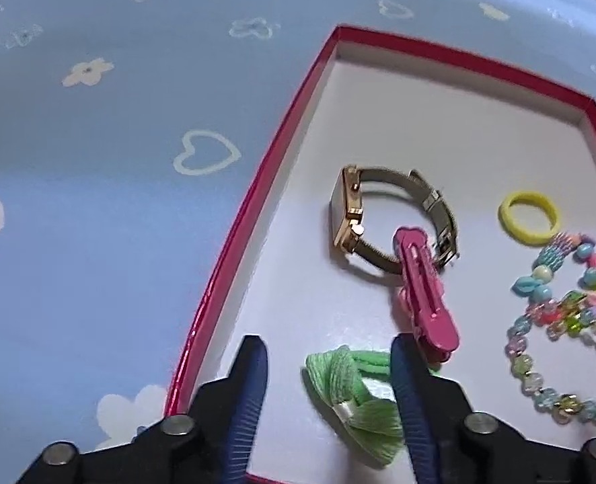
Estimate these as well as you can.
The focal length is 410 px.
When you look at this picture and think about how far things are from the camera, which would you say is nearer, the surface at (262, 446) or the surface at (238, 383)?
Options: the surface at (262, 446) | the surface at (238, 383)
the surface at (238, 383)
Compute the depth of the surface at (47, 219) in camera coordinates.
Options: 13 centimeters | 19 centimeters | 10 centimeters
19 centimeters
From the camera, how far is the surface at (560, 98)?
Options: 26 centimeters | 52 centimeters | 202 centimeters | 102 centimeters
26 centimeters
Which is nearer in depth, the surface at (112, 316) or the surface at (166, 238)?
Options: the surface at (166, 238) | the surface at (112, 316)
the surface at (112, 316)
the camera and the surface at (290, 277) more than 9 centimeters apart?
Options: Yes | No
Yes
